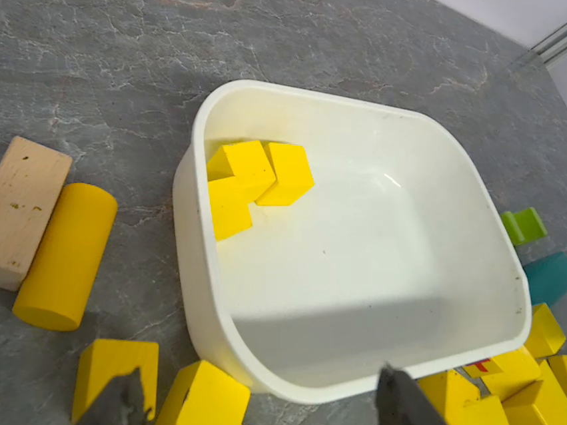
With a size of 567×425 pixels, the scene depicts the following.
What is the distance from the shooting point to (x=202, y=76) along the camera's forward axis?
33.1 centimetres

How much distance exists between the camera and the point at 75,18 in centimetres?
28.5

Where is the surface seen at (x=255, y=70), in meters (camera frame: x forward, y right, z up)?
(0.368, -0.024, 0.113)

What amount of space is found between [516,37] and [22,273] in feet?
2.79

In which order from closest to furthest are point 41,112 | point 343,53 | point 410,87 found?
point 41,112, point 343,53, point 410,87

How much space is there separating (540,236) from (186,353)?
0.37 metres

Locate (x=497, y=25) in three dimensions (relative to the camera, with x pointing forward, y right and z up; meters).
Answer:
(0.744, 0.355, 0.295)

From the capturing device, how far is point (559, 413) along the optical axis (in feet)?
1.22

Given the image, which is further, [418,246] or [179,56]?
[418,246]

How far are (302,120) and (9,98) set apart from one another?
18.3 cm

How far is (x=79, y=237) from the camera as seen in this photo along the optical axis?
21.1 centimetres

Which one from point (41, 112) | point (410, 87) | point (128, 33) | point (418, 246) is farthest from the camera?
point (410, 87)

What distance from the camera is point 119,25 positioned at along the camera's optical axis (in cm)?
30.4

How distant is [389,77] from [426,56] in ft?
0.35

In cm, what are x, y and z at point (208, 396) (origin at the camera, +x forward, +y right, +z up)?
(21.8, -3.5, -7.8)

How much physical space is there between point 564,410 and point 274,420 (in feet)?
0.82

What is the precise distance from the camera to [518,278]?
34.2 centimetres

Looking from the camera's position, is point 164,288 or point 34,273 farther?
point 164,288

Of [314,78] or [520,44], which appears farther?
[520,44]

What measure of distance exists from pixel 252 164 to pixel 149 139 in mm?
69

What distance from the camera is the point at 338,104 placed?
30.4cm

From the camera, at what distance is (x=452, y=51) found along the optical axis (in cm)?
60.8

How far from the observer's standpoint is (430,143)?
36.8 centimetres
